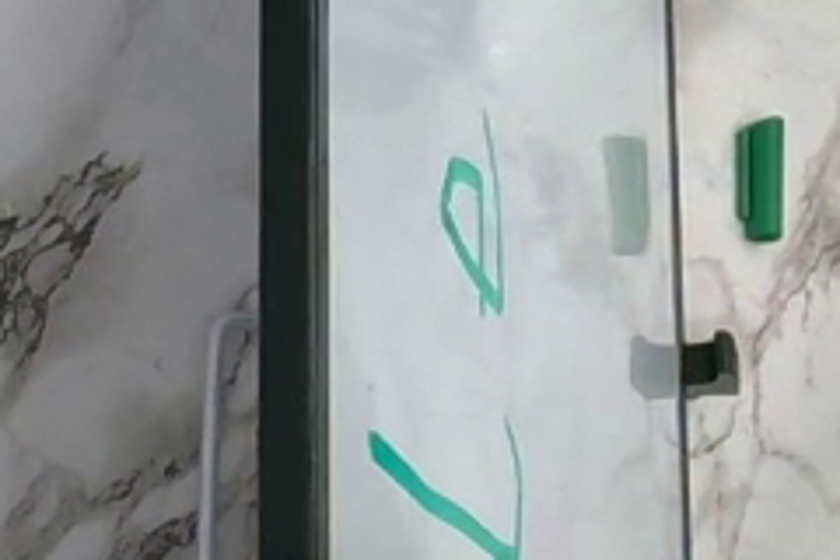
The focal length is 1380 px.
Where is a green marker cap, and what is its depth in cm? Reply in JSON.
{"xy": [761, 180], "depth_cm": 45.7}
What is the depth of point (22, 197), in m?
0.332
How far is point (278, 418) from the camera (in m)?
0.128
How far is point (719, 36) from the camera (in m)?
0.463
